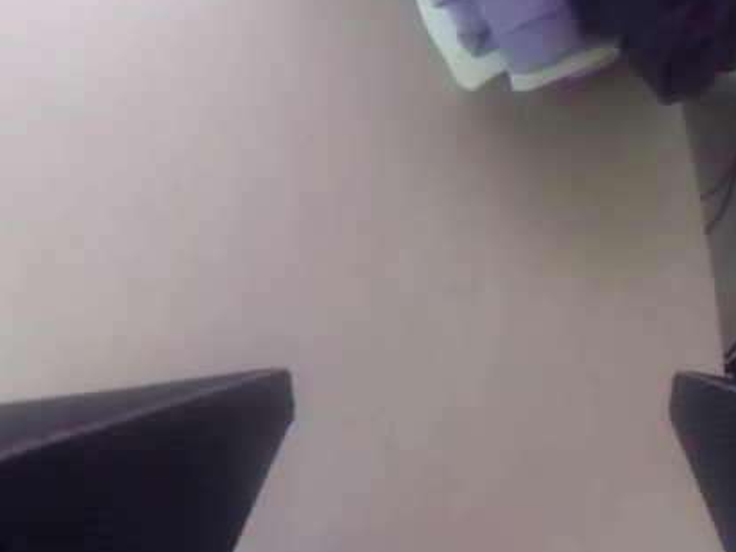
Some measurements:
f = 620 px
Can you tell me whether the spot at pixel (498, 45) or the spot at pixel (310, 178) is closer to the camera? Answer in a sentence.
The closer one is the spot at pixel (498, 45).
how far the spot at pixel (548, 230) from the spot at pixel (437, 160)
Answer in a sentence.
I get 6.9 centimeters.
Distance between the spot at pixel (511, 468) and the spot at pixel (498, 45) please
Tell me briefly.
20.0 centimeters or so.
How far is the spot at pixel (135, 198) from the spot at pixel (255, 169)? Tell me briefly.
Just about 6.3 centimeters.
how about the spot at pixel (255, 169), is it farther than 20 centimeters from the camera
yes
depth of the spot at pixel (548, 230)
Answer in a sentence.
That's 31.1 centimeters.
